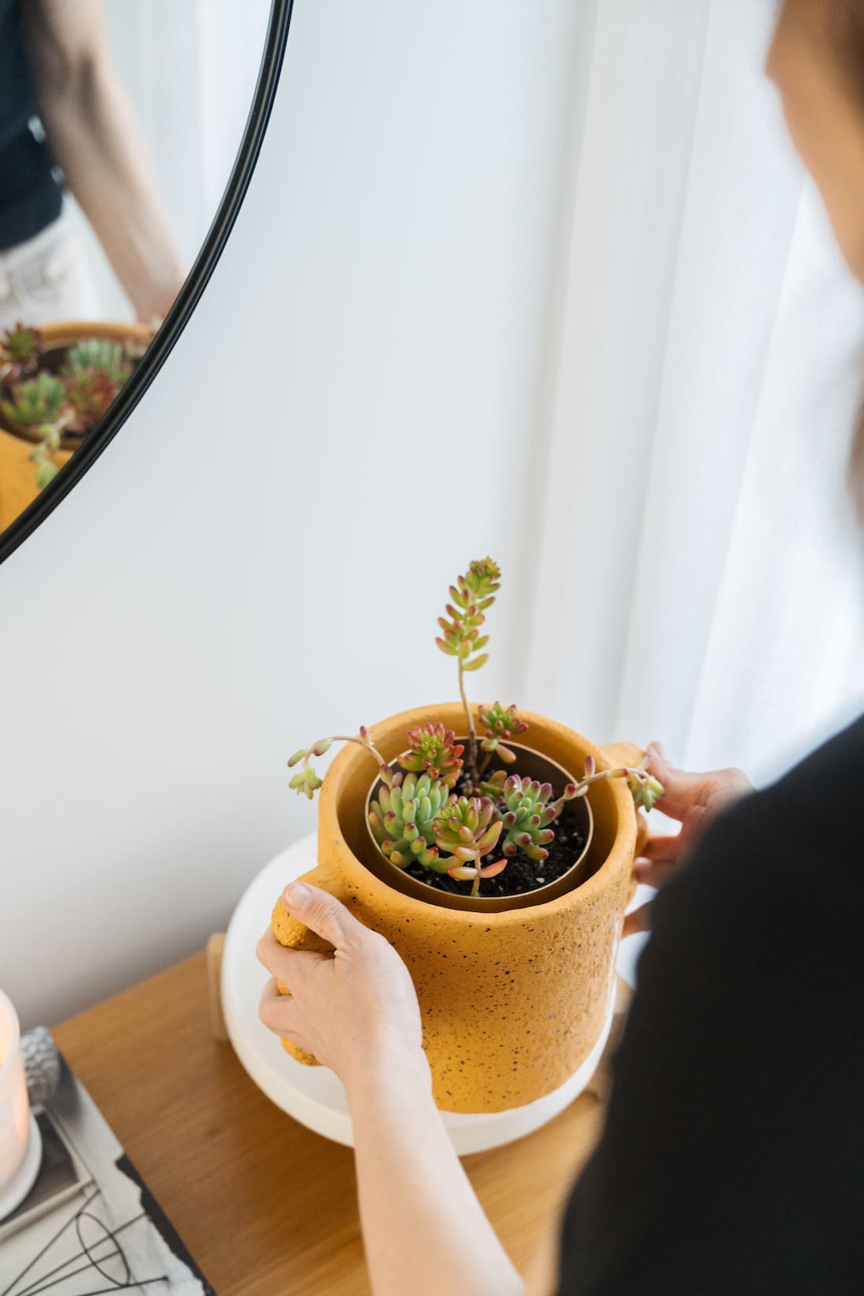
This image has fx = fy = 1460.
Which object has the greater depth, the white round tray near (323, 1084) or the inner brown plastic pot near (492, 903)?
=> The white round tray.
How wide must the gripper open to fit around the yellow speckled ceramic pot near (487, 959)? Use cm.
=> Approx. 22.2 centimeters.
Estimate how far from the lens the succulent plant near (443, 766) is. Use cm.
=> Approx. 83.3 centimeters.
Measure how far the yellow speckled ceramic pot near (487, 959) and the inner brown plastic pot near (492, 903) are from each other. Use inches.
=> Approx. 1.2 inches.
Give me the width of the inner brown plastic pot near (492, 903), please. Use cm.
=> Approx. 12.4 centimeters.
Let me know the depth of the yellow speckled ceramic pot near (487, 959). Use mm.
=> Approx. 777 millimeters.
